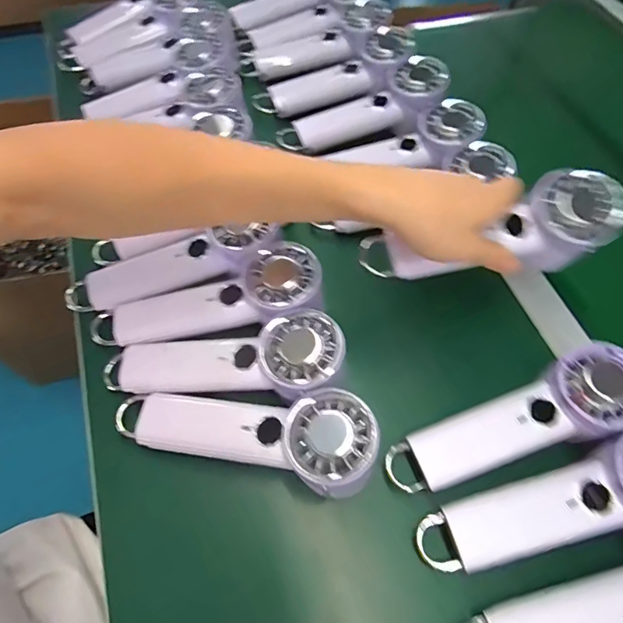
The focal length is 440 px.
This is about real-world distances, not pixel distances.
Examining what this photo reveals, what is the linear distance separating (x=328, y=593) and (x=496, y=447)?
0.668 feet

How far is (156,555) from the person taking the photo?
40.5 centimetres

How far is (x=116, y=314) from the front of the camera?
37.6 centimetres

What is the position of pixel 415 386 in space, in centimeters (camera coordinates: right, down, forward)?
(10.9, 7.9, 46.2)

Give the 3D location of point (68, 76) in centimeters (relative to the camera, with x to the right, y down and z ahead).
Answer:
(-30.9, -29.8, 55.8)

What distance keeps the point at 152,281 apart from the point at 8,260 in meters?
0.945

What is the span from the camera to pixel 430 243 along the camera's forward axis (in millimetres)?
300

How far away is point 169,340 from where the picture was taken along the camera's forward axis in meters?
0.365

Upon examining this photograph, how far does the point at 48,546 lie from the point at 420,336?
1.309ft

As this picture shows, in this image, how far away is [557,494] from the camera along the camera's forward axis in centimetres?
30.0

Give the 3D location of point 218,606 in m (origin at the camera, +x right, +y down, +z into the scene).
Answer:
(-0.083, 0.264, 0.394)

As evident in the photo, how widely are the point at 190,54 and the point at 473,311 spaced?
0.429 meters

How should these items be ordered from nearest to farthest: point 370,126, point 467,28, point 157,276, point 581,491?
point 581,491 < point 157,276 < point 370,126 < point 467,28

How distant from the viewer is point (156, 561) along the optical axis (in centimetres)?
40.3

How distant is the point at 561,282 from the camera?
2.682 ft

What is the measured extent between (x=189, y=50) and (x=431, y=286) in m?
0.387

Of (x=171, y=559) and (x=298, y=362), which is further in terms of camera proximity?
(x=171, y=559)

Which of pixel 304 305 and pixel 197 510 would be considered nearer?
pixel 304 305

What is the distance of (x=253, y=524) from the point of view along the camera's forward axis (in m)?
0.425

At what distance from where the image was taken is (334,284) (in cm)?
46.2

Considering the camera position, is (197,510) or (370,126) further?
(370,126)

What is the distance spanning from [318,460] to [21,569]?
0.287 metres

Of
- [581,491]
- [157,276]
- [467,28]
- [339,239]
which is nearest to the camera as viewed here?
[581,491]
